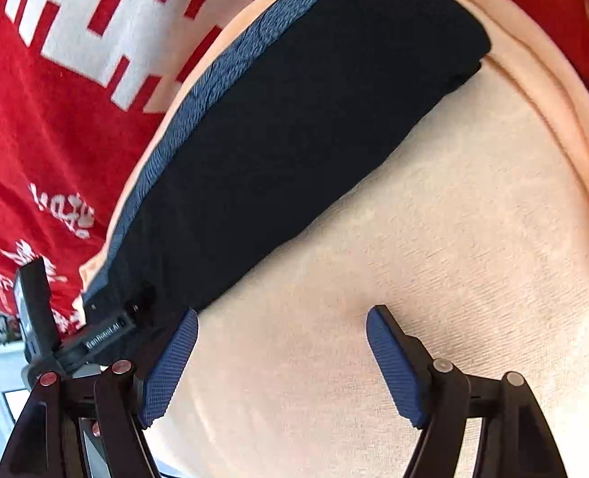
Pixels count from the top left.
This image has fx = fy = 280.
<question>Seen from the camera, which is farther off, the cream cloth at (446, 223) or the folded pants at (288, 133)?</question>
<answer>The folded pants is further away.</answer>
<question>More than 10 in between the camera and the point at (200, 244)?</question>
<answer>no</answer>
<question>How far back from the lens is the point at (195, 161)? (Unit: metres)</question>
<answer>It's about 0.207 m away.</answer>
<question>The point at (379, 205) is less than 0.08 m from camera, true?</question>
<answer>no</answer>
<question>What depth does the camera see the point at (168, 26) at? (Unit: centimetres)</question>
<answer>Maybe 17.0 cm.</answer>
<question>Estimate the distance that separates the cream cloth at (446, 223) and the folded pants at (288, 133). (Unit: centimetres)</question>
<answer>It comes to 9.9 cm.</answer>
